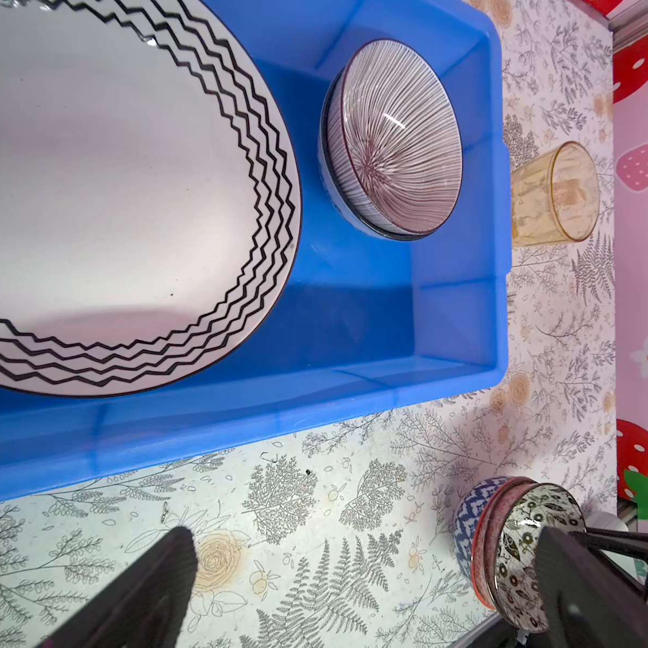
**Question:** Which side would I find the striped bowl at 388,142 on relative to my fingers, left or right?
**Answer:** right

**Question:** Lateral offset, tool tip to the blue plastic bin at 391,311? I need it in cm.
**Answer:** right 2.5 cm

**Question:** How far does the arm still need to advance before the fingertips are even with the blue plastic bin? I need it in cm.
**Answer:** 24.4 cm

**Question:** how far to the zigzag-rimmed plate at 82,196 from the fingertips
I need it in cm.
**Answer:** 22.4 cm

